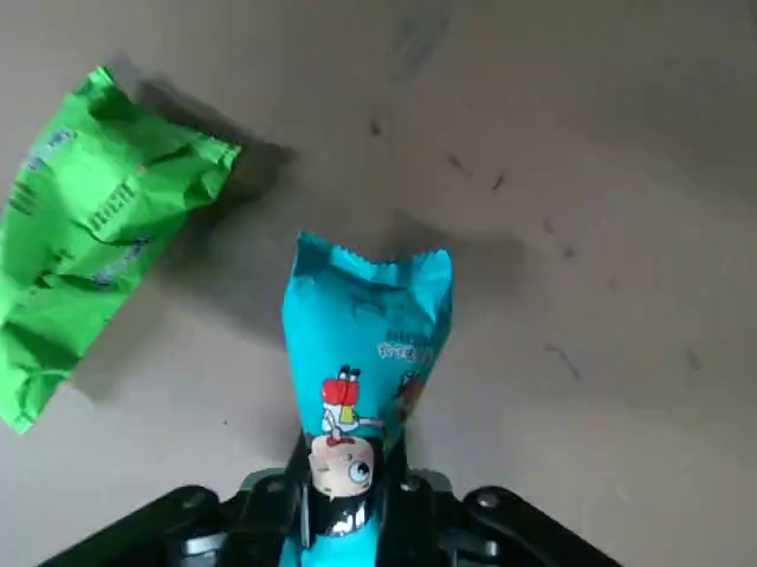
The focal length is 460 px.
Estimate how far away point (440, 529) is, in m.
0.093
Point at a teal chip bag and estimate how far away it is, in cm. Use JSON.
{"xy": [363, 356], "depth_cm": 11.7}
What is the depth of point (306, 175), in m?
0.183
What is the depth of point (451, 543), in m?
0.097
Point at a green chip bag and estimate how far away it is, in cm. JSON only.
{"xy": [94, 235], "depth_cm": 14.4}
